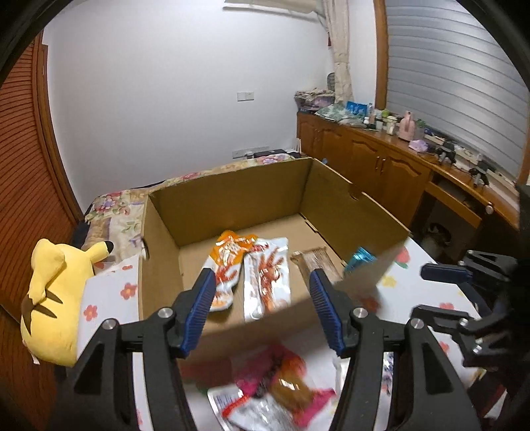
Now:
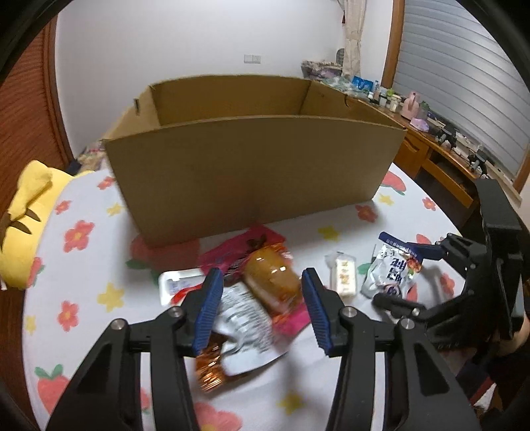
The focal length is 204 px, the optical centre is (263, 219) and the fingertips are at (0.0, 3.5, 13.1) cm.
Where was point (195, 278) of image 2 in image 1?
[234, 393]
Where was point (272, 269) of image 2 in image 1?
[292, 389]
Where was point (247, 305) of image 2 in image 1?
[274, 410]
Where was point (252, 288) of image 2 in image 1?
[277, 399]
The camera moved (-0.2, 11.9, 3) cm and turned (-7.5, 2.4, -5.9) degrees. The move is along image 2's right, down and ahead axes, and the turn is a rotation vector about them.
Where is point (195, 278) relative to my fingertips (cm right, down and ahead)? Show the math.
In image 1: (234, 393)
Lens distortion: too large to triangulate
Depth by eye ≈ 15.8 cm
Right of the camera ≈ -5.6 cm
Down from the camera ≈ 4.8 cm
Offset = (right, down, depth) - fingertips = (-5.6, 4.8, 15.8) - (0.0, 3.5, 13.1) = (-5.6, 1.3, 2.7) cm
Between the fingers? no
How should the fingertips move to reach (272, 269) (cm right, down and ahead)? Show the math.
In image 1: (292, 389)
Lens distortion: too large to triangulate
Depth by eye ≈ 14.9 cm
Right of the camera = (x - centre x) × depth / focal length = (272 - 263) × 14.9 / 204 = 0.7 cm
Down from the camera = (y - centre y) × depth / focal length = (269 - 219) × 14.9 / 204 = 3.7 cm
Offset = (right, down, depth) - fingertips = (0.7, 3.7, 14.9) - (0.0, 3.5, 13.1) = (0.7, 0.2, 1.8) cm
Between the fingers? no
